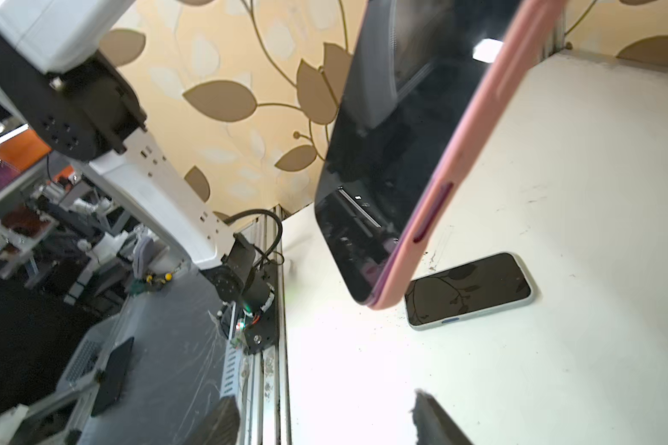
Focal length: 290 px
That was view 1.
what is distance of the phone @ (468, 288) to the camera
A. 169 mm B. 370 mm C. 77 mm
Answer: B
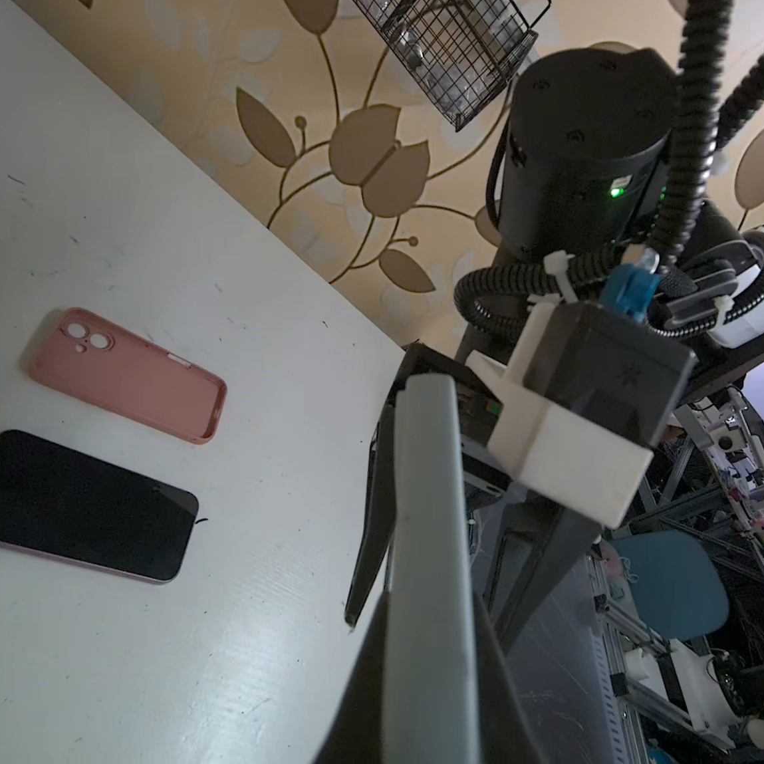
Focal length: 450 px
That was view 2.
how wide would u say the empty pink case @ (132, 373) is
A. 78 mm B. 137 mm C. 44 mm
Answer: A
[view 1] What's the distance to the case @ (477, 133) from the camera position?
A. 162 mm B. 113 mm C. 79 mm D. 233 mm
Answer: C
